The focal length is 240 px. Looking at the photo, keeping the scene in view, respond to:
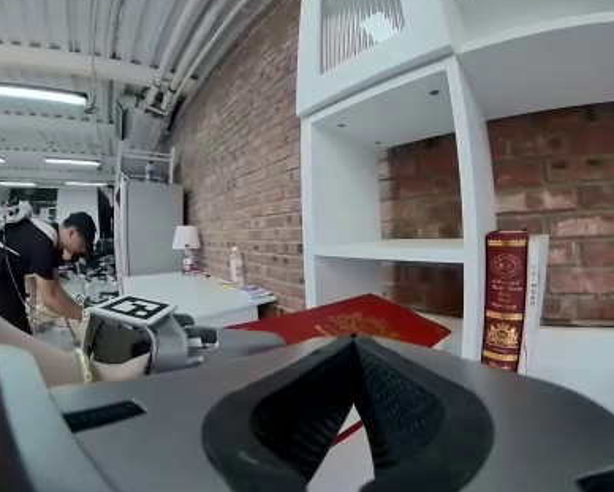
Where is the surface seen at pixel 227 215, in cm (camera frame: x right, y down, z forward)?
(-50.4, -18.1, 149.2)

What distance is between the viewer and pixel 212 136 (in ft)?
5.623

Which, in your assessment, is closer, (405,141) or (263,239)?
(405,141)

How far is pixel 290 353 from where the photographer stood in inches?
3.92

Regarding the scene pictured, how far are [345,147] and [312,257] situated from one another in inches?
9.51

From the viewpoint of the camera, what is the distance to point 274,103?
41.38 inches

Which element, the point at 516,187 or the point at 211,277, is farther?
the point at 211,277

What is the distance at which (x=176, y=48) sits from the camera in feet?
4.954

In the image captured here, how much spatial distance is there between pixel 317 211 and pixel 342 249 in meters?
0.096

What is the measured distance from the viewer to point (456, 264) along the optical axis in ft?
1.634

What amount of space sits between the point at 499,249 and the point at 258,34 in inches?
69.90

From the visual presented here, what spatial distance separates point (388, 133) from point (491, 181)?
22.6 cm

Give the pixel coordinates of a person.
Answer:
(35,268)

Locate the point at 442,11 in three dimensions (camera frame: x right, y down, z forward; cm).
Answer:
(15.9, -29.8, 18.5)

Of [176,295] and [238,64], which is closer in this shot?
[176,295]

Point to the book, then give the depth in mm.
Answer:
(341, 323), 280 mm

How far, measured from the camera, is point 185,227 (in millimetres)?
1785

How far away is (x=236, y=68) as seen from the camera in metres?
1.423

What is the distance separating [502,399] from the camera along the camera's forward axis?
0.050 metres
